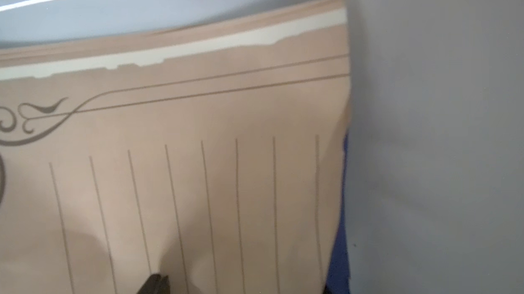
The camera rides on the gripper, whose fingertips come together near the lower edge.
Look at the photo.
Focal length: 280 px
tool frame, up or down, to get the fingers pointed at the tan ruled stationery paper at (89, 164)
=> Up.
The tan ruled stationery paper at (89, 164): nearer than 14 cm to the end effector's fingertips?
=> Yes.
